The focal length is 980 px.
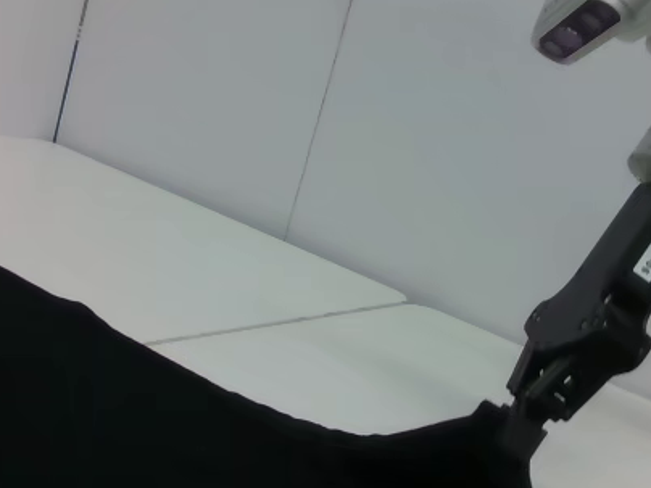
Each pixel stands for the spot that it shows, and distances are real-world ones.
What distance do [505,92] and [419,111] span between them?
0.093 metres

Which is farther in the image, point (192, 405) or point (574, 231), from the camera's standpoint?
point (574, 231)

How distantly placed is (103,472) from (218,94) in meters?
0.727

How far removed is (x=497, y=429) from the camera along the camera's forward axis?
0.531 metres

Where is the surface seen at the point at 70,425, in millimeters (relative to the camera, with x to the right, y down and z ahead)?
(-135, 96, 518)

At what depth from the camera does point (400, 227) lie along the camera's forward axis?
104.5 centimetres

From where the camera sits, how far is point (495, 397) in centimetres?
79.1

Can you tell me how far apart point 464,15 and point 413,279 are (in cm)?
27.8

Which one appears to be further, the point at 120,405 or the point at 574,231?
the point at 574,231

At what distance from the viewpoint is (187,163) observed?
1.176 meters

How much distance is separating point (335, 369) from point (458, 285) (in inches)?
12.14

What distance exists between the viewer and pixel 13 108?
3.948 feet

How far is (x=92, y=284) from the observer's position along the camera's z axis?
767mm

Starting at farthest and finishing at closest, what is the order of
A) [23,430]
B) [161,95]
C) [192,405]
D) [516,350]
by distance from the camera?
[161,95] → [516,350] → [192,405] → [23,430]

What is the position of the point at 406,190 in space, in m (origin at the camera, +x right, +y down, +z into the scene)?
(0.086, -0.057, 1.040)

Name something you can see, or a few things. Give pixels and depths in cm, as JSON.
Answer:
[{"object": "cloth", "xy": [469, 471], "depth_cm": 52.2}, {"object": "white wall", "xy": [248, 20], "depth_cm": 112.4}]

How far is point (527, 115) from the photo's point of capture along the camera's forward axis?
38.32 inches

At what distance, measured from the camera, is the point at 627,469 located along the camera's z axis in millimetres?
716
